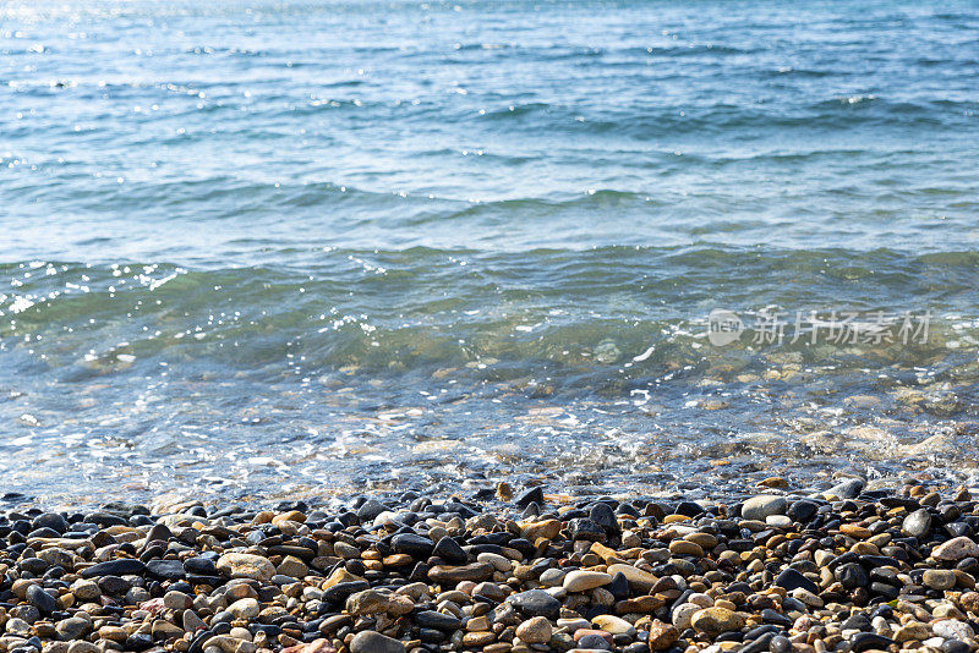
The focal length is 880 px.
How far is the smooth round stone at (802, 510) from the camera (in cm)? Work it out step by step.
Edge pixels: (787, 511), (817, 511)
Real size ≈ 14.0 cm
Size in the image = 817 - 787 = 30 px
Depth = focal length * real size / size in the image = 880 * 14.0 / 30 = 410.7 cm
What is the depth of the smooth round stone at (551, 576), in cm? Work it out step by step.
Edge pixels: (538, 577), (564, 577)
Real size ≈ 10.8 cm
Size in the image = 564 - 538 = 26 px
Depth = focal length * real size / size in the image = 880 * 10.8 / 26 = 365.5 cm
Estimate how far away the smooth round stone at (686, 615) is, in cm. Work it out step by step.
Edge pixels: (693, 603), (677, 630)
Real size ≈ 11.9 cm
Size in the image = sqrt((693 - 677)^2 + (630 - 603)^2) = 31 px
Depth = focal length * real size / size in the image = 880 * 11.9 / 31 = 337.8 cm
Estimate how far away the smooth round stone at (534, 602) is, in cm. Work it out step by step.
Edge pixels: (508, 600), (560, 604)
Real size ≈ 20.7 cm
Size in the image = sqrt((560 - 508)^2 + (604 - 600)^2) = 52 px
Depth = focal length * real size / size in the image = 880 * 20.7 / 52 = 350.3 cm
